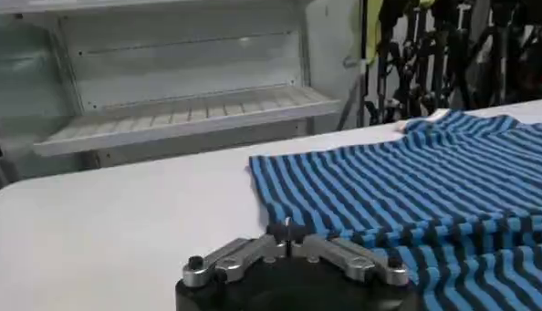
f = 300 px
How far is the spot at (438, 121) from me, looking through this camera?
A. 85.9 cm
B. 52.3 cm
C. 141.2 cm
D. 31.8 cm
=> B.
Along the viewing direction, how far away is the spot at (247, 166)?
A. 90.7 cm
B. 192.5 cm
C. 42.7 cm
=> C.
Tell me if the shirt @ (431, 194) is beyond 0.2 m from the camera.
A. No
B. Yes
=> B.
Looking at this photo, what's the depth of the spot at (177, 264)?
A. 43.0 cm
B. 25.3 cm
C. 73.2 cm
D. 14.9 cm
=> B.
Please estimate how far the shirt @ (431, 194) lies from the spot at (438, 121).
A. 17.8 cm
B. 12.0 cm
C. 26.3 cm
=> C.
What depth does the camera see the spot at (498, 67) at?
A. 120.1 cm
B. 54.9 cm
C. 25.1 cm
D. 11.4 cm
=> A.
